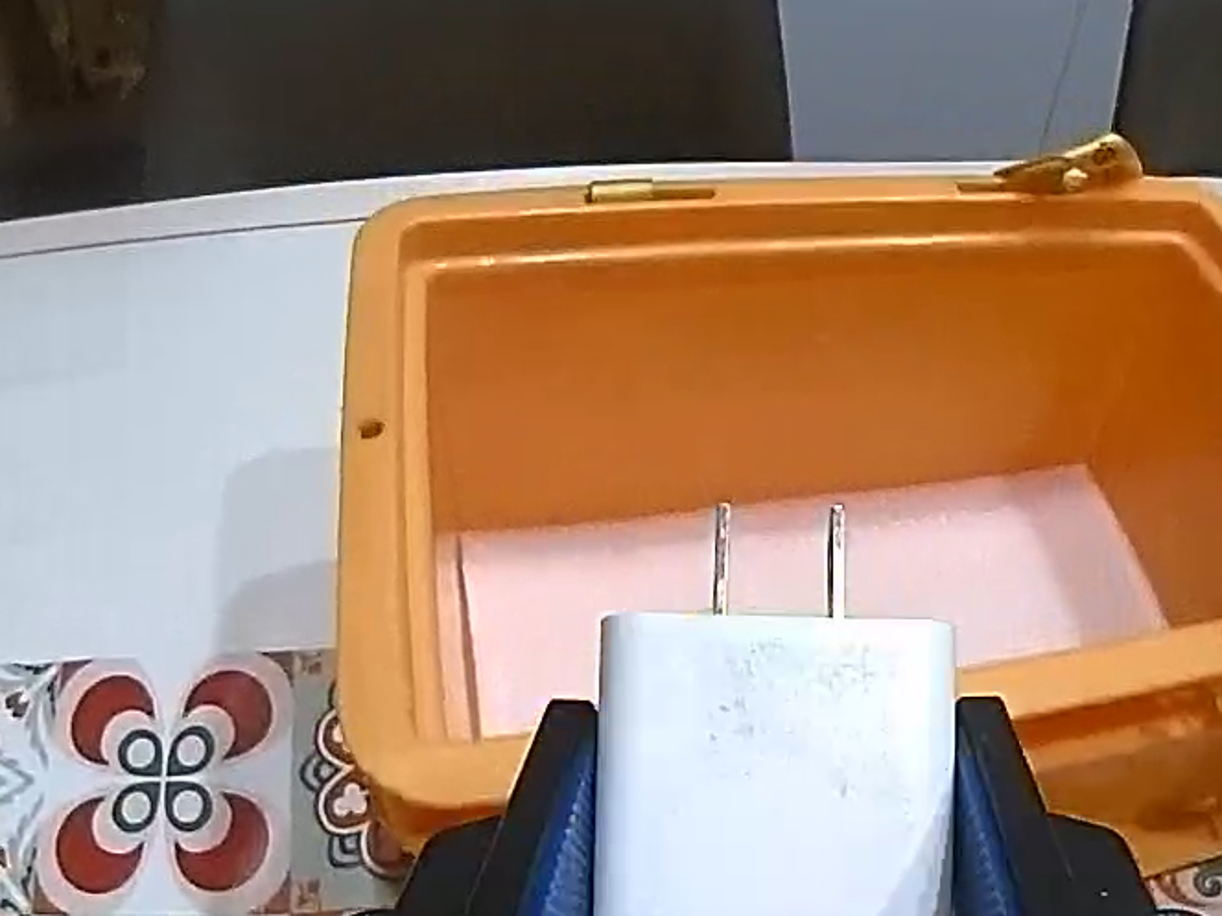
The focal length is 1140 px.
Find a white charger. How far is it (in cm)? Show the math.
Pixel: (769, 819)
Edge pixels: (598, 789), (952, 795)
Apparent size = sqrt((952 - 598)^2 + (795 - 789)^2) = 354 px
Actual size: about 3.4 cm
Depth = focal length * actual size / apparent size = 1140 * 3.4 / 354 = 10.9 cm
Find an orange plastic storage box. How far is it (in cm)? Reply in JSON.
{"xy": [1086, 428], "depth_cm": 44.9}
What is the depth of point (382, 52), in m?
0.592
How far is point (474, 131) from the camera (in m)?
0.628
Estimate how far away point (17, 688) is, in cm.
34.2
